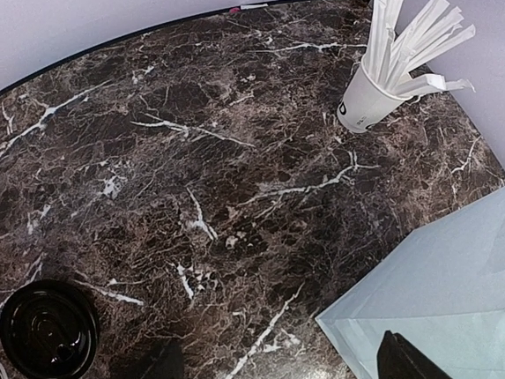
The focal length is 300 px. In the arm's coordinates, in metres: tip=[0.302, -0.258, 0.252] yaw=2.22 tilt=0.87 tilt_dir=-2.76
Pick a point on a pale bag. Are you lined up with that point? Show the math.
Pale bag: at (467, 308)
Spot straight below the gripper: (215, 330)
Offset right in the picture ≈ 0.119 m
Offset up in the picture ≈ 0.008 m
Picture right, in the arm's axes = (cos(yaw), sin(yaw)) = (cos(2.22), sin(2.22)) = (-0.605, 0.797)
Picture up, in the arm's axes = (-sin(yaw), cos(yaw)) = (-0.797, -0.605)
Move = offset right × picture right + offset up × picture up = 0.119 × (-0.605, 0.797) + 0.008 × (-0.797, -0.605) = (-0.078, 0.090) m
New position = tip + move = (0.302, -0.258) + (-0.078, 0.090) = (0.224, -0.168) m
Length of the move = √((-0.078)² + 0.090²) = 0.119 m
Lined up (within 0.02 m)? 0.119 ≥ 0.02, so no
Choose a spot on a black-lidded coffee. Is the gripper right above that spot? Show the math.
Black-lidded coffee: at (48, 330)
Spot straight below the gripper: (215, 330)
Offset right in the picture ≈ -0.157 m
Offset up in the picture ≈ -0.015 m
Picture right, in the arm's axes = (cos(yaw), sin(yaw)) = (cos(2.22), sin(2.22)) = (-0.605, 0.797)
Picture up, in the arm's axes = (-sin(yaw), cos(yaw)) = (-0.797, -0.605)
Move = offset right × picture right + offset up × picture up = -0.157 × (-0.605, 0.797) + (-0.015) × (-0.797, -0.605) = (0.107, -0.116) m
New position = tip + move = (0.302, -0.258) + (0.107, -0.116) = (0.409, -0.374) m
Length of the move = √(0.107² + (-0.116)²) = 0.158 m
Lined up (within 0.02 m)? 0.158 ≥ 0.02, so no
